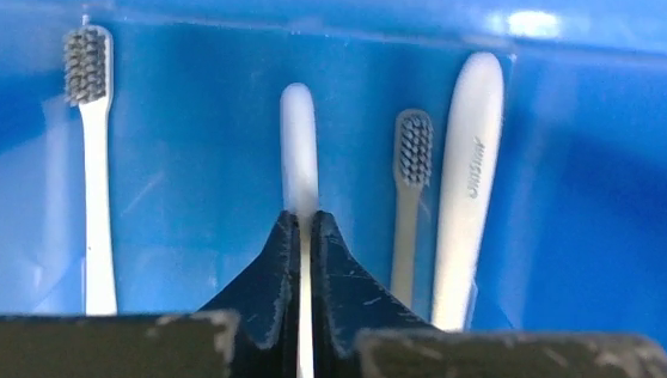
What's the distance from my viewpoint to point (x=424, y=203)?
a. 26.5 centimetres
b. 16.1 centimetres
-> b. 16.1 centimetres
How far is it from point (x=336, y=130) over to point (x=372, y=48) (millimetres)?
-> 26 millimetres
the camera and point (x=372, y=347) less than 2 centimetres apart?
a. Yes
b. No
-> b. No
